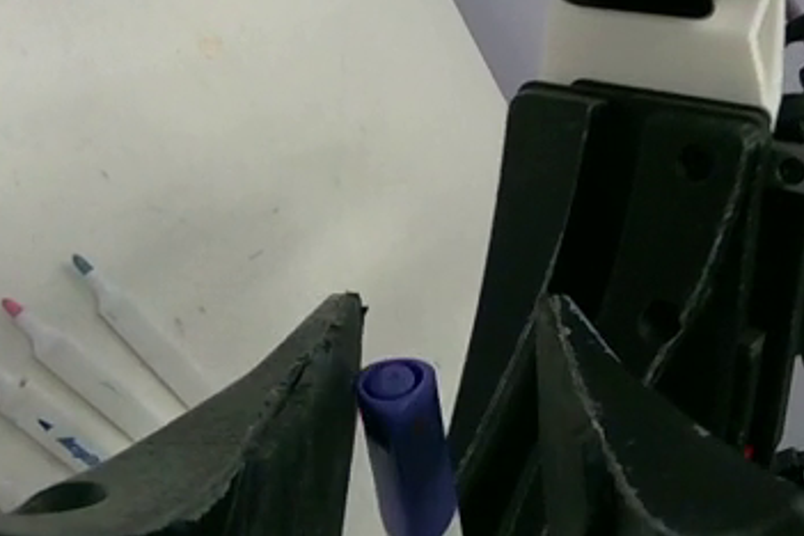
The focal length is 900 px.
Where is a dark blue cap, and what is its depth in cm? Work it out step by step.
Location: (397, 392)
Edges: (371, 462), (448, 448)
Span in pixels = sqrt((448 - 371)^2 + (462 - 448)^2) = 78 px
Real span ≈ 1.2 cm
Distance = focal length * real span / span in pixels = 900 * 1.2 / 78 = 13.8 cm
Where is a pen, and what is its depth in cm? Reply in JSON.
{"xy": [62, 356], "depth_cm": 29.0}
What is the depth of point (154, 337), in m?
0.333
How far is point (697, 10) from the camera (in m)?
0.197
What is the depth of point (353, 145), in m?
0.518
